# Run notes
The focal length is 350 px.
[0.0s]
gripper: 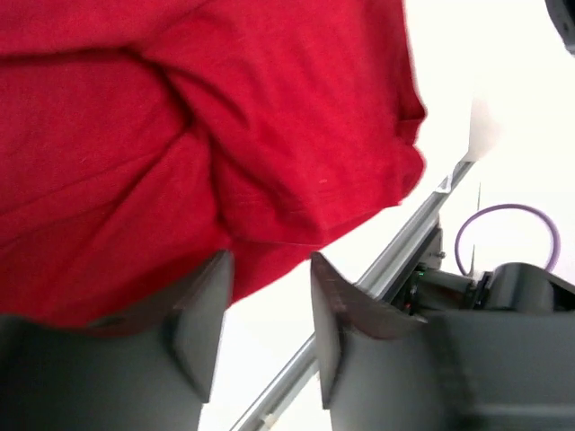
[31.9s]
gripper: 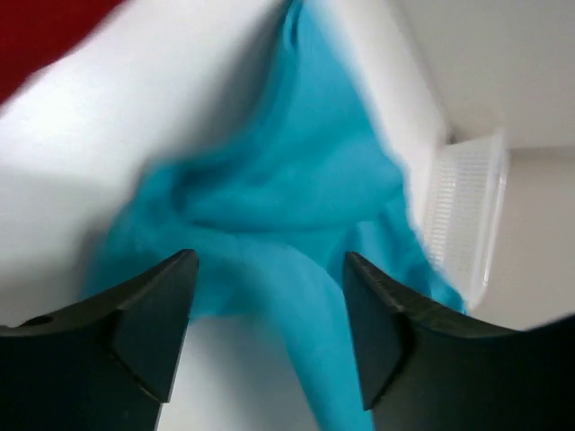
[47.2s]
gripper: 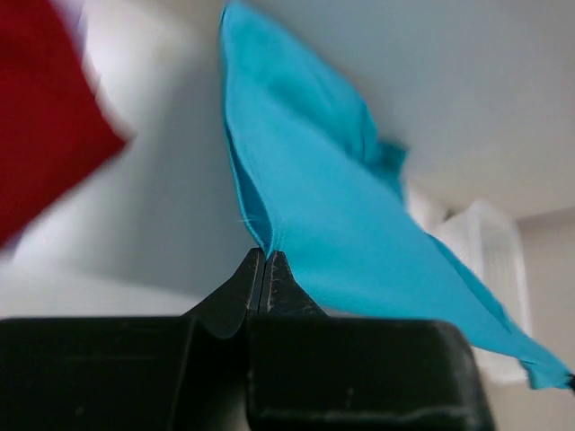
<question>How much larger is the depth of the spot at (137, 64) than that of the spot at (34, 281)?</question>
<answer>9.5cm</answer>
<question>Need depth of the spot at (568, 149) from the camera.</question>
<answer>59.8cm</answer>
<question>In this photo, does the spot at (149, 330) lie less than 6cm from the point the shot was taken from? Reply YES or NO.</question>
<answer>YES</answer>
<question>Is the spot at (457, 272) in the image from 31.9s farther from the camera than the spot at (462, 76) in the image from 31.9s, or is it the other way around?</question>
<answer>The spot at (457, 272) in the image from 31.9s</answer>
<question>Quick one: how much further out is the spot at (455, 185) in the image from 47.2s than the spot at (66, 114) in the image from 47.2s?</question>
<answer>42.2cm</answer>
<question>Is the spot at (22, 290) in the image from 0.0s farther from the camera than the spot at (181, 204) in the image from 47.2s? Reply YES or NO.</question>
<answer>NO</answer>
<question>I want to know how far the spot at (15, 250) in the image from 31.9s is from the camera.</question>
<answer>14.8cm</answer>
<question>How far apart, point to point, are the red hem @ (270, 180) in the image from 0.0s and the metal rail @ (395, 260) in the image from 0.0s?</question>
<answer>26.5cm</answer>
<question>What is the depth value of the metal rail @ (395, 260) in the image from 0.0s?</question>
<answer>38.1cm</answer>
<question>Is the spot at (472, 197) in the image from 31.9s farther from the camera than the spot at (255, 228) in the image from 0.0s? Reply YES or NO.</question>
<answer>YES</answer>
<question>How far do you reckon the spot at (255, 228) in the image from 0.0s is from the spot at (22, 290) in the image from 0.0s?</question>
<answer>9.3cm</answer>
